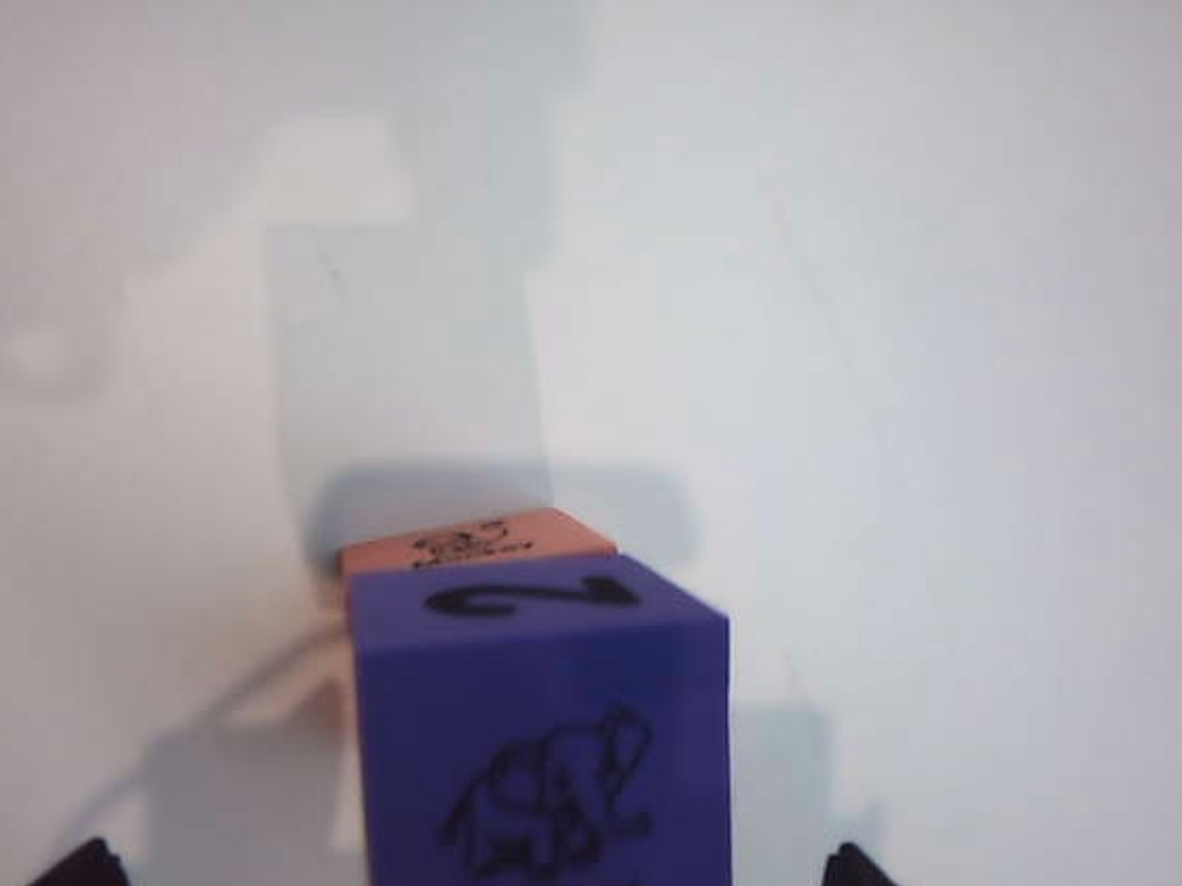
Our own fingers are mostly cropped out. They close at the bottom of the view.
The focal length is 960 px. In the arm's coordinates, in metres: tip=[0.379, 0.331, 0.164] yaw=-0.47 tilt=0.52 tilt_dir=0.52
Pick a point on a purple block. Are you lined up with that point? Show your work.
Purple block: at (544, 774)
Spot straight below the gripper: (435, 774)
Gap right in the picture: about 0.014 m
Gap up in the picture: about -0.001 m
Picture right, in the arm's axes = (cos(yaw), sin(yaw)) = (cos(-0.47), sin(-0.47)) = (0.892, -0.453)
Picture up, in the arm's axes = (-sin(yaw), cos(yaw)) = (0.453, 0.892)
Move = gap right * picture right + gap up * picture up = 0.014 * (0.892, -0.453) + (-0.001) * (0.453, 0.892) = (0.012, -0.007) m
Goal = tip + move = (0.379, 0.331) + (0.012, -0.007) = (0.391, 0.324) m
Length of the move = sqrt(0.012^2 + (-0.007)^2) = 0.014 m
Lined up (within 0.02 m)? 0.014 < 0.02, so yes
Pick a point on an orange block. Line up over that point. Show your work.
Orange block: at (476, 546)
Spot straight below the gripper: (435, 774)
Gap right in the picture: about 0.019 m
Gap up in the picture: about 0.018 m
Picture right, in the arm's axes = (cos(yaw), sin(yaw)) = (cos(-0.47), sin(-0.47)) = (0.892, -0.453)
Picture up, in the arm's axes = (-sin(yaw), cos(yaw)) = (0.453, 0.892)
Move = gap right * picture right + gap up * picture up = 0.019 * (0.892, -0.453) + 0.018 * (0.453, 0.892) = (0.025, 0.007) m
Goal = tip + move = (0.379, 0.331) + (0.025, 0.007) = (0.404, 0.338) m
Length of the move = sqrt(0.025^2 + 0.007^2) = 0.026 m
Lined up before the move (within 0.02 m)? 0.026 >= 0.02, so no
